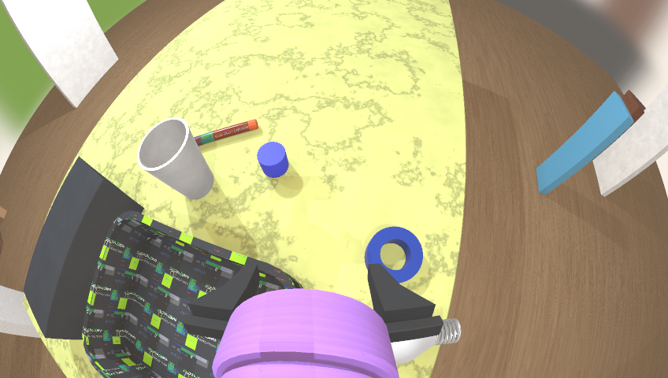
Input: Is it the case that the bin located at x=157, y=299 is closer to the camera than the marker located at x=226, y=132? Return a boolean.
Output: True
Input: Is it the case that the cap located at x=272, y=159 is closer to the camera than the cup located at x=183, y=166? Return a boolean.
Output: False
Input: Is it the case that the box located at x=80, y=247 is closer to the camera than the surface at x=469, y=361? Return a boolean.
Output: True
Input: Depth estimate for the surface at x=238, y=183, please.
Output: Approximately 28.5cm
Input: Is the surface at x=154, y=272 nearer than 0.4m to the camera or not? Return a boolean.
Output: True
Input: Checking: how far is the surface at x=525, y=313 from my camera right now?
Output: Approximately 73.4cm
